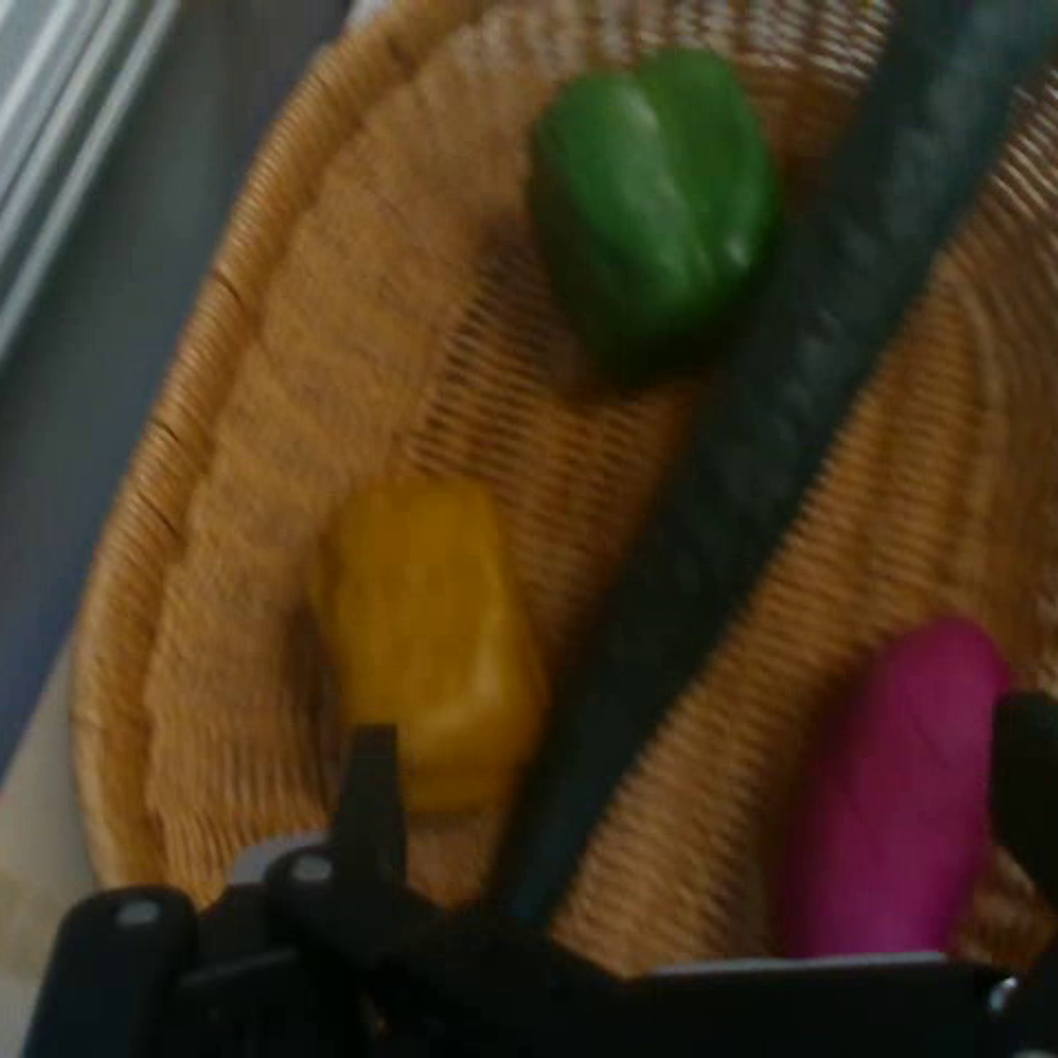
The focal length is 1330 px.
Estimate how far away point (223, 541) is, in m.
0.384
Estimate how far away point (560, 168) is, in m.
0.375
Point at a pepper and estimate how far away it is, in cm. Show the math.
Position in the image: (653, 177)
Edges: (612, 71), (706, 356)
Size in the image = √((706 - 612)² + (356 - 71)²) = 300 px
Real size ≈ 8.4 cm
Distance from the camera = focal length · real size / size in the image = 1330 · 8.4 / 300 = 37.2 cm
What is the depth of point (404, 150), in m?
0.430
